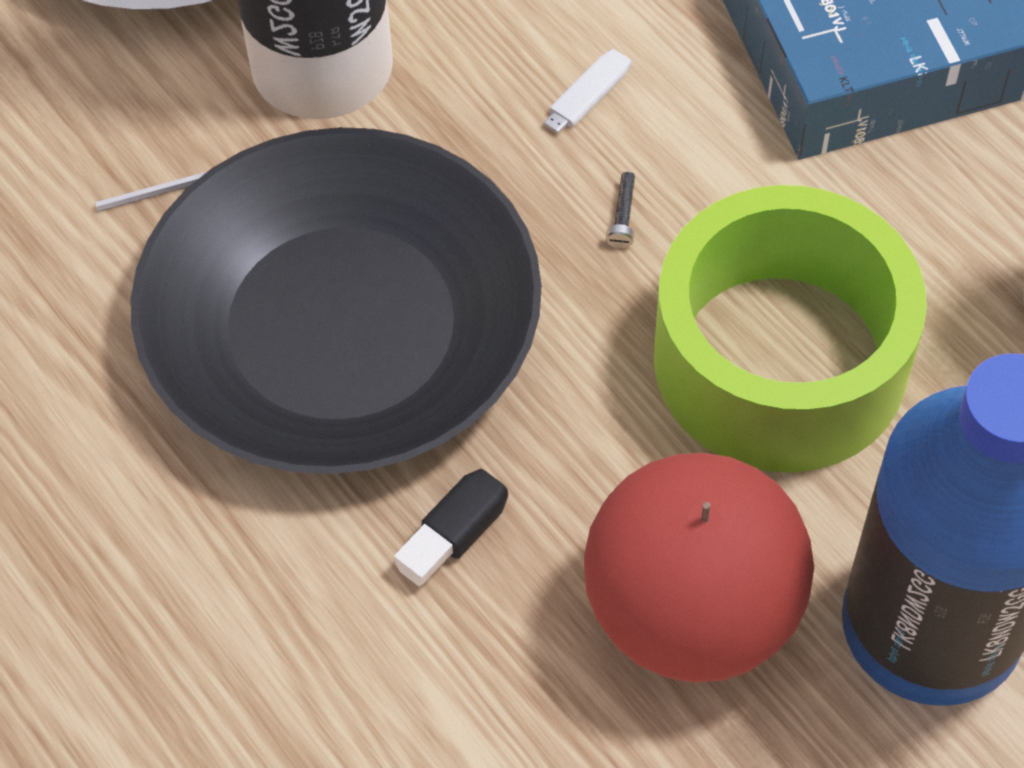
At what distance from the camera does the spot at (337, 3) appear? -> Approx. 82.3 cm.
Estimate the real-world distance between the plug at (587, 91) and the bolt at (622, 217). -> Approx. 6.7 cm.
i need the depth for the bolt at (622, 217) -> Approx. 84.4 cm.
